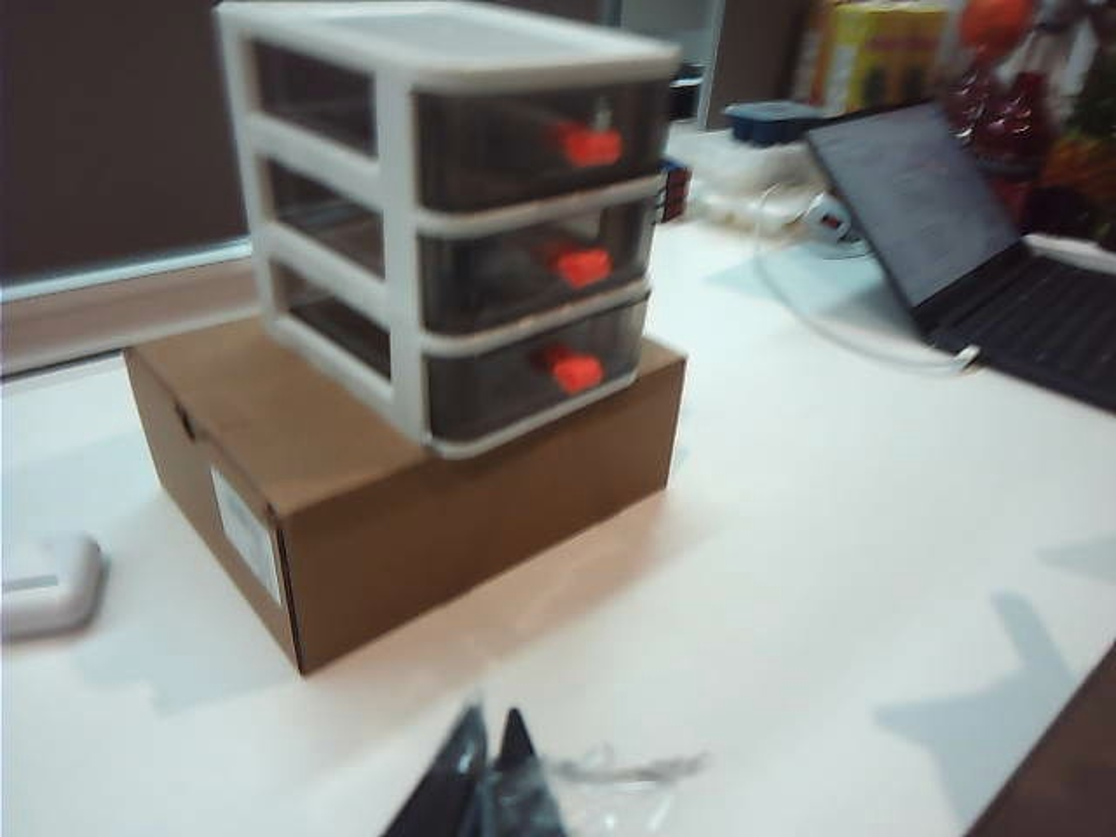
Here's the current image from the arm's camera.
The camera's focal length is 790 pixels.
Suppose the cardboard box at (342, 530) gets bumped rightward in the photo. Does that move it toward the centre? Return JSON. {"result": "yes"}
Which half of the picture (left or right) would you mask so that the part of the cardboard box at (342, 530) disappears? Return JSON. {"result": "left"}
Does dragging the laptop leftward take it away from the middle of the image? Return JSON. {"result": "no"}
